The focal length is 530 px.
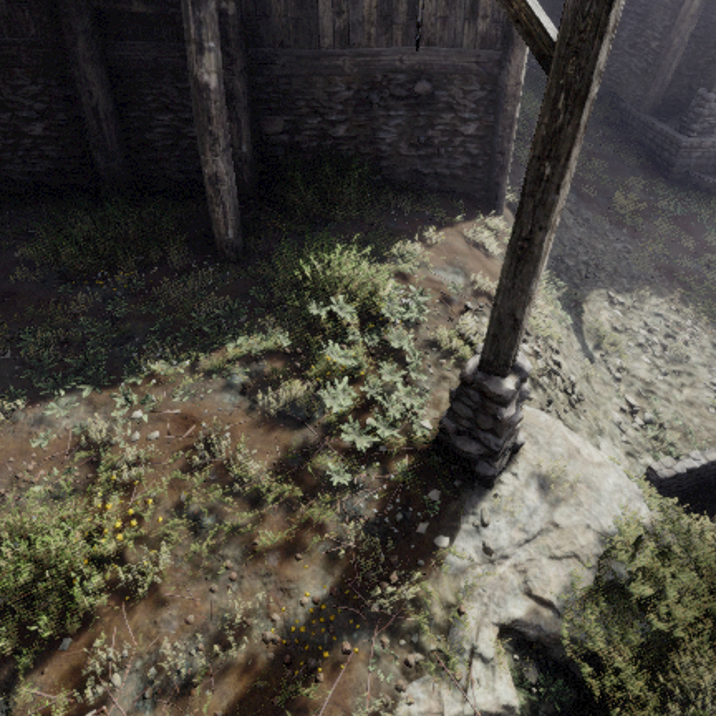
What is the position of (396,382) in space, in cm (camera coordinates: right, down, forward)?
(49, 26, 646)

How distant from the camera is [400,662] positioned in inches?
178

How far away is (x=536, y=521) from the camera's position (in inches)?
213

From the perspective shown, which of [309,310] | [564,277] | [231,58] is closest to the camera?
[309,310]

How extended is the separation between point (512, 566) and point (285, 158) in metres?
7.32

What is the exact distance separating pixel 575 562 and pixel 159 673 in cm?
359

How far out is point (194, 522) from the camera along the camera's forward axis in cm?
511

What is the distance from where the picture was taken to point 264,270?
26.1 ft

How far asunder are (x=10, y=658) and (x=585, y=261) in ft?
38.7

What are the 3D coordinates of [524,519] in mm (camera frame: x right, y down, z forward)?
(1686, 1582, 5428)

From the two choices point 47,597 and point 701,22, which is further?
point 701,22

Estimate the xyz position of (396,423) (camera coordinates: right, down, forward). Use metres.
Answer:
(0.45, 0.68, 5.91)

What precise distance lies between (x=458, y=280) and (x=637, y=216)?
819 cm

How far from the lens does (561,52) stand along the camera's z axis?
3018 mm

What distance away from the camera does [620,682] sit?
4.68m

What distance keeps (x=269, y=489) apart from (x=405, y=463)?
1.37 metres

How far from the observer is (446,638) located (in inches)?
185

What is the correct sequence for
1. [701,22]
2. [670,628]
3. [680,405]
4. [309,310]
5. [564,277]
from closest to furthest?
[670,628], [309,310], [680,405], [564,277], [701,22]

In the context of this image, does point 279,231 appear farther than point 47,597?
Yes

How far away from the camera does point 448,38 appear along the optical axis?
8280 mm

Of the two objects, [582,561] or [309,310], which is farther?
[309,310]

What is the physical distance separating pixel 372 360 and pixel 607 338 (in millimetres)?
6360

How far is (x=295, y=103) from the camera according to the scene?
8.80 m
